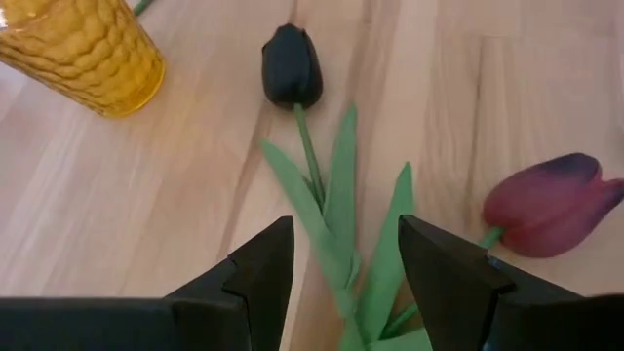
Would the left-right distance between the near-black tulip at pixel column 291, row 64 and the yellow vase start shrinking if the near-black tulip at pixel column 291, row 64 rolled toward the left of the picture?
yes
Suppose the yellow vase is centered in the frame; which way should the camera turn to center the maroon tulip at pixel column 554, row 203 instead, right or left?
right
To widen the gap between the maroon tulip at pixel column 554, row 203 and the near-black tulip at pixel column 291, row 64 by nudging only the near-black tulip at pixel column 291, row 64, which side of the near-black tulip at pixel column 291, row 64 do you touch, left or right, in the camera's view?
right
